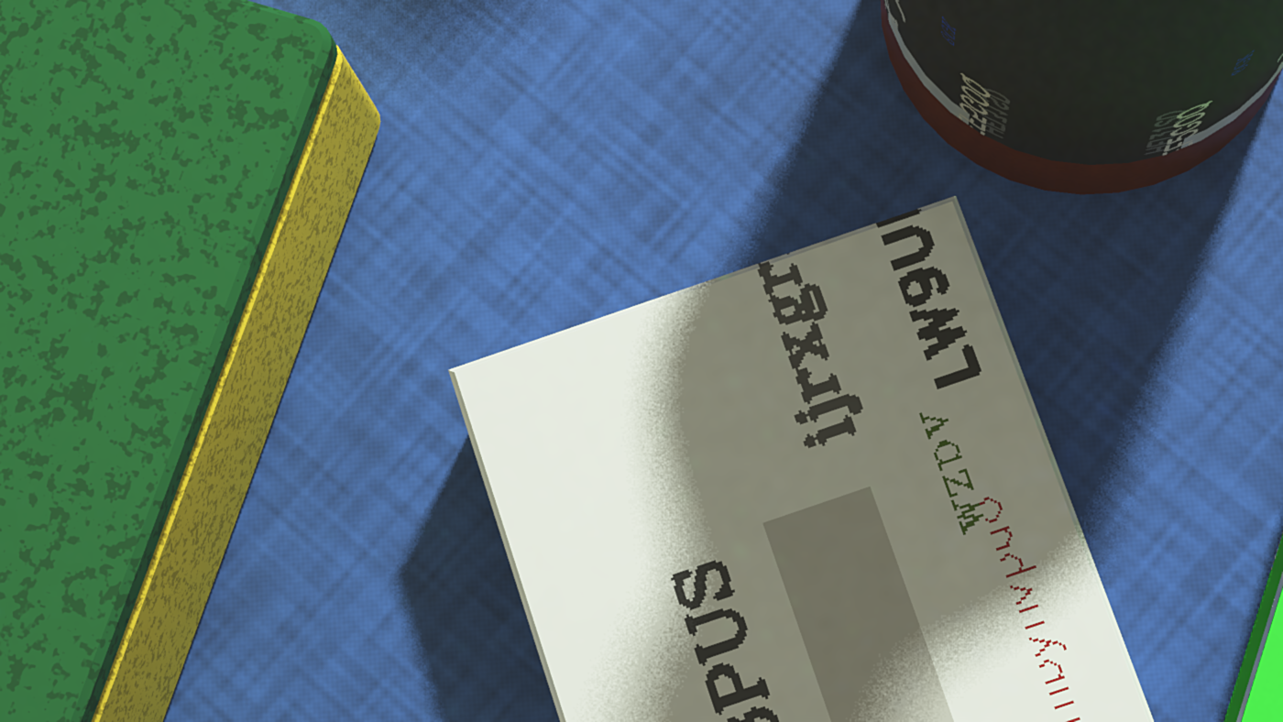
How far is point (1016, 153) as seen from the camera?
345 millimetres

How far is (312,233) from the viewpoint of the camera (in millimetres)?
351

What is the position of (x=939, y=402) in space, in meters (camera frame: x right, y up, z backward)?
(0.039, -0.005, -0.323)

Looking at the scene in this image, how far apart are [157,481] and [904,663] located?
99 mm

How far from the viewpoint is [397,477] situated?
0.36 metres

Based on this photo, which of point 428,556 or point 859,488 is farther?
point 428,556

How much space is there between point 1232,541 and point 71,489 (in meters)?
0.16

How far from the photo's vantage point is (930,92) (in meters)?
0.35

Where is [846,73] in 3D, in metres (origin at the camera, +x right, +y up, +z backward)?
(0.030, 0.042, -0.364)

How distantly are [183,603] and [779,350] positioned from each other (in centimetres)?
9.0

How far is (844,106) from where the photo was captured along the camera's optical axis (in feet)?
1.19

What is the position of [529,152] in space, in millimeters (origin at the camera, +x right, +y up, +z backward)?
(-17, 31, -366)

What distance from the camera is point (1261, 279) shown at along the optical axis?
1.155 ft

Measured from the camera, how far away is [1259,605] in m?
0.34

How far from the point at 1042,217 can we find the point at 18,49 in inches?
5.71

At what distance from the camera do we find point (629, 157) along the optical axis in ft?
1.20

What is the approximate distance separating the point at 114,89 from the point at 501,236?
0.201 feet

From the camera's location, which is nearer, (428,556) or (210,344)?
(210,344)

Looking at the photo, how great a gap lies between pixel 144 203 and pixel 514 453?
6.0 cm

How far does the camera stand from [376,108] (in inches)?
14.38

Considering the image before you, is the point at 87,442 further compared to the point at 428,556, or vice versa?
the point at 428,556
